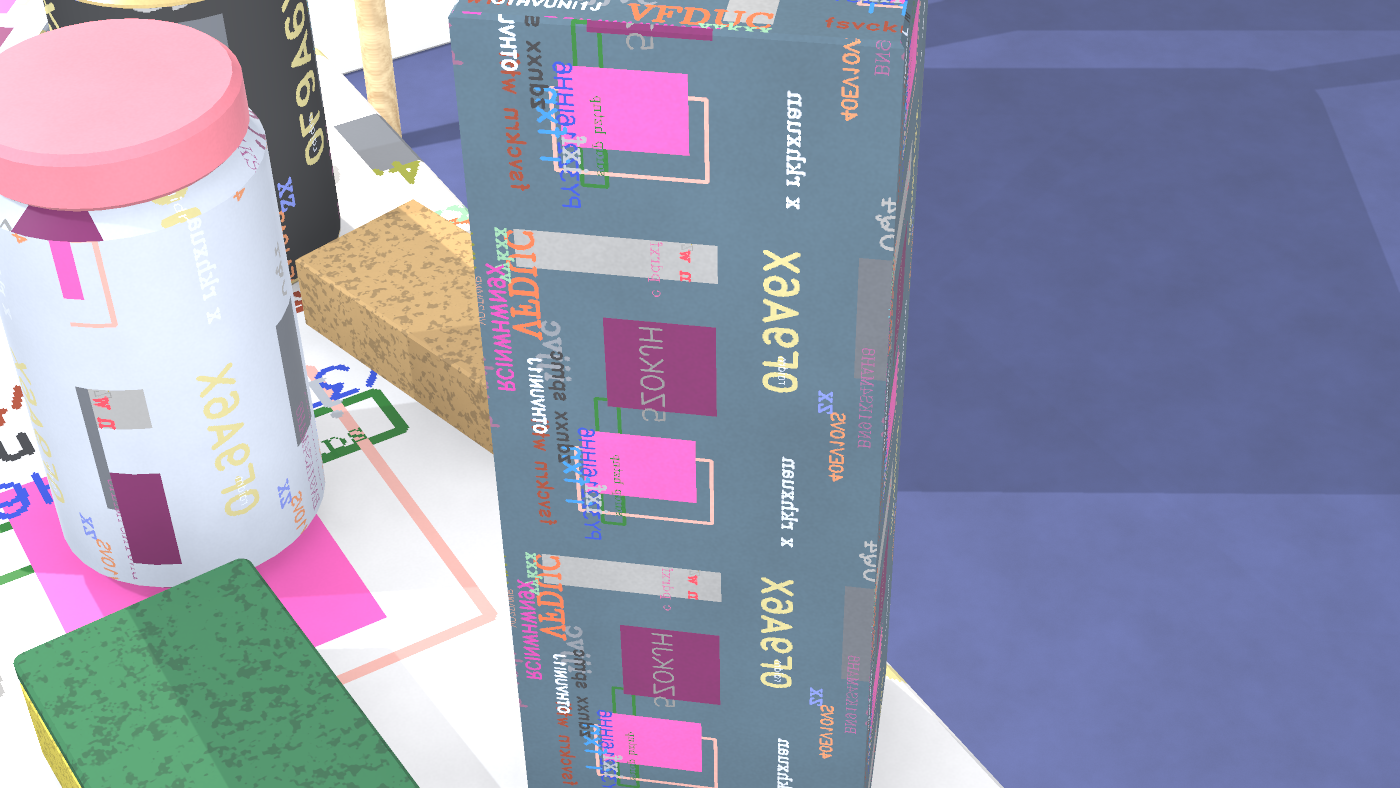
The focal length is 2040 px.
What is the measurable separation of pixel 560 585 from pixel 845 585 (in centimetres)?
5.8

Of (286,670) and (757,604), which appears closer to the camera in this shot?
(757,604)

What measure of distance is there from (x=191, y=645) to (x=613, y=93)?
201 mm

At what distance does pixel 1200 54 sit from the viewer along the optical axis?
2.10 meters

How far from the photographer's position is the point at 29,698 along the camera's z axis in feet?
1.54

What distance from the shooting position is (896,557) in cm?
153.2

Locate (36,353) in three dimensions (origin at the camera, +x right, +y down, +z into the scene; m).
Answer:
(-0.157, -0.010, 0.484)

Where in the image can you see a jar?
(152, 301)

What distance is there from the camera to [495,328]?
371 millimetres

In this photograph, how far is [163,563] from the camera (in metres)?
0.52

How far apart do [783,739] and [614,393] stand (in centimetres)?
9.5

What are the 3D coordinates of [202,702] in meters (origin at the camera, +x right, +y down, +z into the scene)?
(-0.111, 0.069, 0.457)

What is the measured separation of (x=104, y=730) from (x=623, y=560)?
0.13m

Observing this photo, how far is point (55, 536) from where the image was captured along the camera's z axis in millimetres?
549

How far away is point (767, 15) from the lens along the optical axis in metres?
0.33

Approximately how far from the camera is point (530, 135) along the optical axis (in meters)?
0.34

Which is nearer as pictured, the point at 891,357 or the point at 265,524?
the point at 891,357

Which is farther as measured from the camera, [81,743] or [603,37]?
[81,743]
